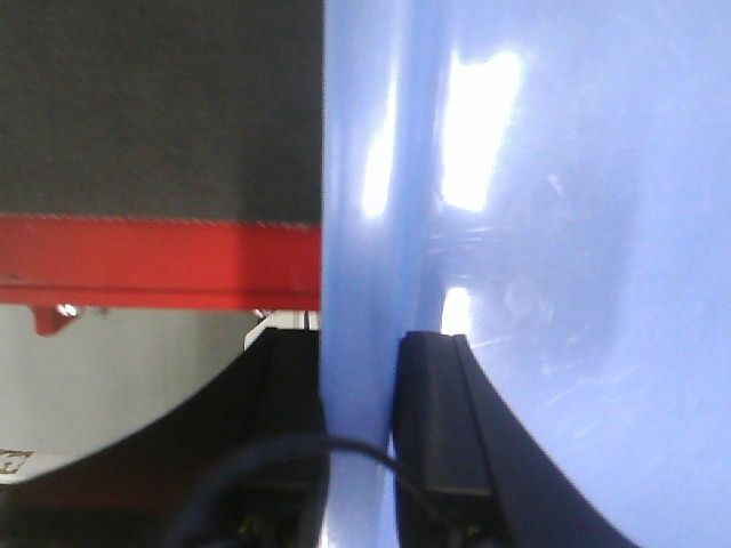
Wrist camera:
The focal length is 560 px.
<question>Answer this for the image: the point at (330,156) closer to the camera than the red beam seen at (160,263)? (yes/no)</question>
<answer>Yes.</answer>
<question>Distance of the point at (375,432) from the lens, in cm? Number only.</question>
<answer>9.7</answer>
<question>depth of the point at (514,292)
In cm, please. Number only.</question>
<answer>17.0</answer>
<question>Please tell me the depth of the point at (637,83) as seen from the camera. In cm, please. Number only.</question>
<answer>15.1</answer>
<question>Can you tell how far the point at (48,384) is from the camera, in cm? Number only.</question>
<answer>129.8</answer>
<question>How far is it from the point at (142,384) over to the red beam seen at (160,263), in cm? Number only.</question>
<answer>115.8</answer>
